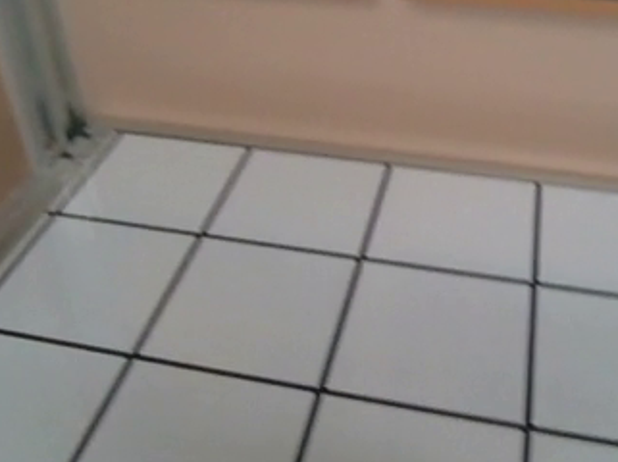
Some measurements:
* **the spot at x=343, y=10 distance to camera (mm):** 505
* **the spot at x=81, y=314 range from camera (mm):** 420
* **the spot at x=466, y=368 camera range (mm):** 380
